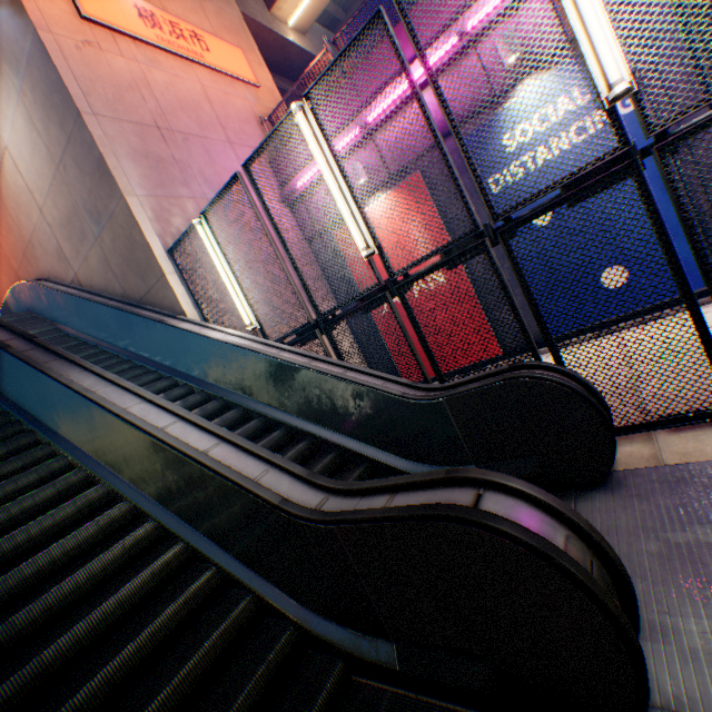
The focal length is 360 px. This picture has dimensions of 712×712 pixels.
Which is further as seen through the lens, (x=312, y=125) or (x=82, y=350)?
(x=82, y=350)

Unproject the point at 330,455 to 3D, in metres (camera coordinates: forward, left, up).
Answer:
(4.47, 0.31, -1.25)

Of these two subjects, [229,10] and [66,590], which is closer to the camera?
[66,590]

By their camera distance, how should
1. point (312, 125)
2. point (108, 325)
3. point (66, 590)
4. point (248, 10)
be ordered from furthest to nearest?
point (248, 10), point (108, 325), point (312, 125), point (66, 590)

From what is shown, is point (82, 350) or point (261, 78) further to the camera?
point (261, 78)

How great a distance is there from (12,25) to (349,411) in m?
8.99

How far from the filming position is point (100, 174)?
6.30 m

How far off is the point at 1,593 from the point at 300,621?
95.0 inches

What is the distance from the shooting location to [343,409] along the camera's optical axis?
4.43 m

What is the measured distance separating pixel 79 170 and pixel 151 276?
8.00 ft

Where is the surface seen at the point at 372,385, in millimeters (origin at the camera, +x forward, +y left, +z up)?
(4094, -185, -339)

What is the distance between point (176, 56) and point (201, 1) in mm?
3037

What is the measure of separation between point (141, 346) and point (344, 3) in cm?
1884

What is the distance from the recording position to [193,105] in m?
8.07

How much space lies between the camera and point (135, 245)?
6449 mm

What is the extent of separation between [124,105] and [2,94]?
278 cm

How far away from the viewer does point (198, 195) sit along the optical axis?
736cm

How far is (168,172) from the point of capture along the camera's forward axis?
6977 mm

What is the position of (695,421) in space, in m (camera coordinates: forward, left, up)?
(3.21, -3.07, -0.59)

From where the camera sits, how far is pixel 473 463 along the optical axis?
3727mm

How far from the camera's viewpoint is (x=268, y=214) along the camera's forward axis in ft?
16.3

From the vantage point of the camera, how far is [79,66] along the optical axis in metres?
6.29

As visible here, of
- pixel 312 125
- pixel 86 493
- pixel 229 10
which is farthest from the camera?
pixel 229 10
